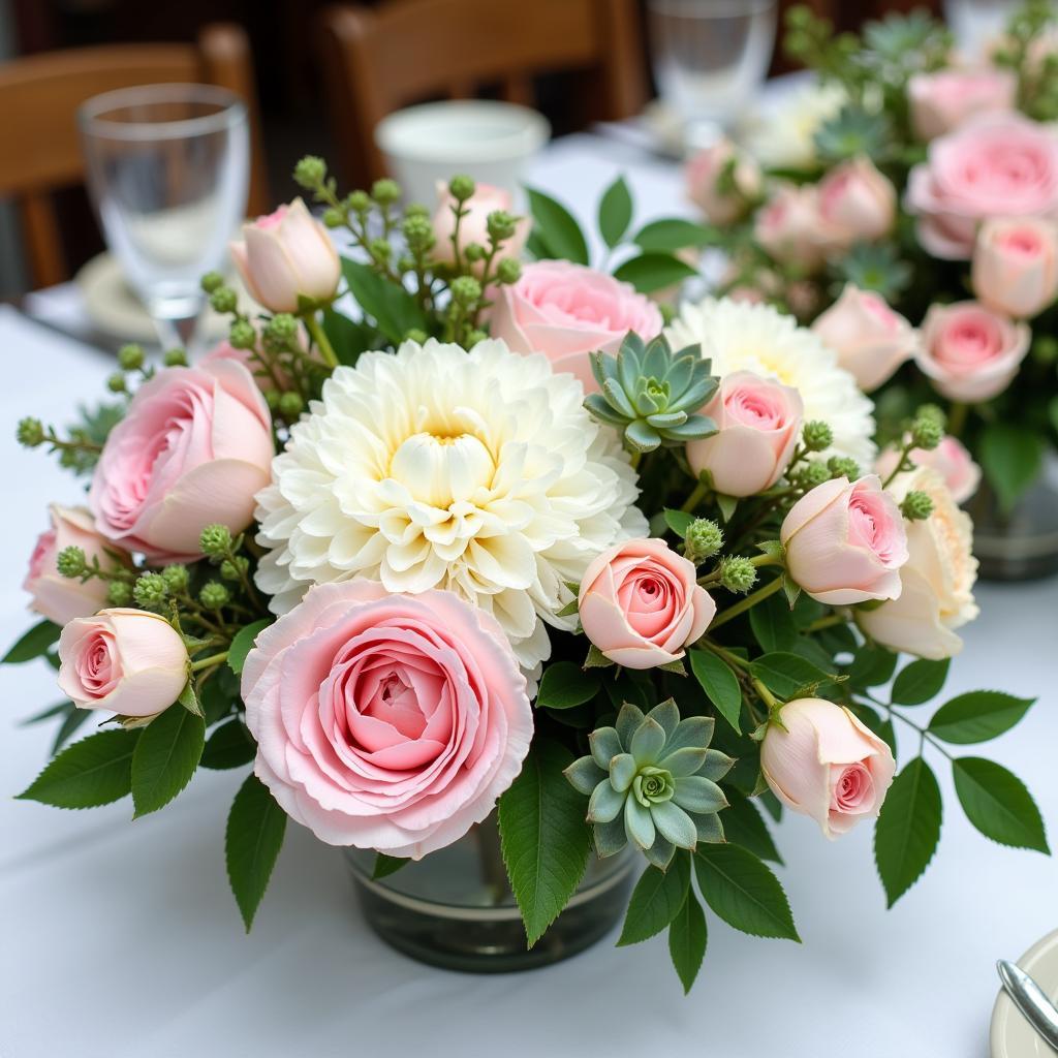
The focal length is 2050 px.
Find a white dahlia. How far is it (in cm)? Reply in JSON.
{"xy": [449, 486], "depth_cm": 65.8}
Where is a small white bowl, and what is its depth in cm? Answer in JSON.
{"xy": [459, 144], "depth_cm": 135.6}
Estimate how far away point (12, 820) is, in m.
0.838
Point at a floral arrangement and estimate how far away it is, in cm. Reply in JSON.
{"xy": [509, 572], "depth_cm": 65.3}
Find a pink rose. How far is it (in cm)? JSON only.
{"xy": [386, 715], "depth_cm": 64.5}
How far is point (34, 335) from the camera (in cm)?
126.6
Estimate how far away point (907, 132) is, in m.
1.064
